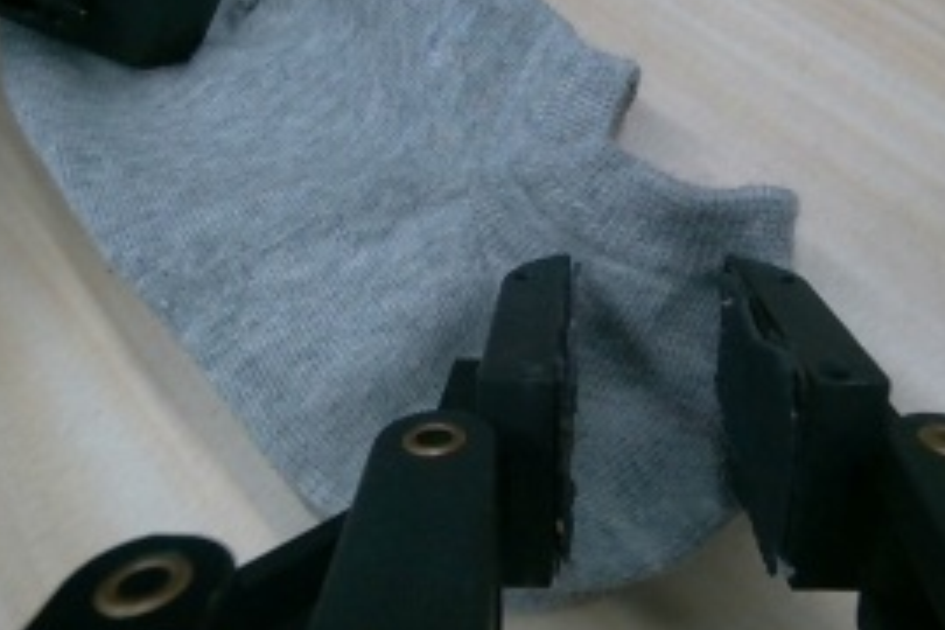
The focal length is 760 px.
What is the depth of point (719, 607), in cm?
10.3
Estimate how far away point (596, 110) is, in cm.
11.4
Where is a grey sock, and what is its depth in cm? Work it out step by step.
Location: (316, 180)
Edge pixels: (242, 421), (567, 26)
Size in pixels = √((567 - 242)² + (421 - 26)²) = 512 px
Physical size ≈ 7.9 cm
Depth = focal length × physical size / size in pixels = 760 × 7.9 / 512 = 11.7 cm
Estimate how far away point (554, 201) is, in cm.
10.7
